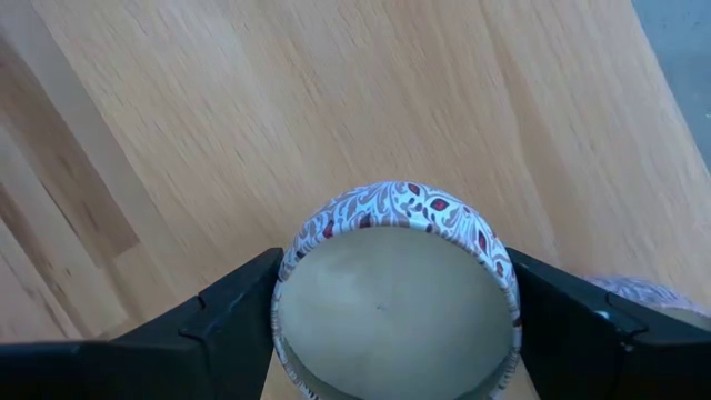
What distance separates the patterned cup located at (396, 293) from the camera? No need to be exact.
That's 86 millimeters.
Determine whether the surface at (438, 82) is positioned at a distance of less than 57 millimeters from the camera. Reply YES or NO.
NO.
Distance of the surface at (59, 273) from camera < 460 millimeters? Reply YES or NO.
YES.
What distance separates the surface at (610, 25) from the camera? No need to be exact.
I'd say 131 millimeters.
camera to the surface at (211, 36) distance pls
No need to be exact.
133 millimeters.
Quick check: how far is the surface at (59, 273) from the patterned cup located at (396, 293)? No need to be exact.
Roughly 336 millimeters in a straight line.
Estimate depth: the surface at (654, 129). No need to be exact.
It's roughly 136 millimeters from the lens.
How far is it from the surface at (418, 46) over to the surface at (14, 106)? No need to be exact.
Around 332 millimeters.
